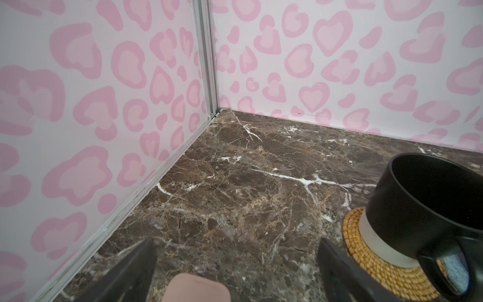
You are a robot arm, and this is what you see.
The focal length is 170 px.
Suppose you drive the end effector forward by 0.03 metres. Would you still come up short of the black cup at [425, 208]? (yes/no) yes
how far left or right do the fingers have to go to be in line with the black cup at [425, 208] right by 0.163 metres
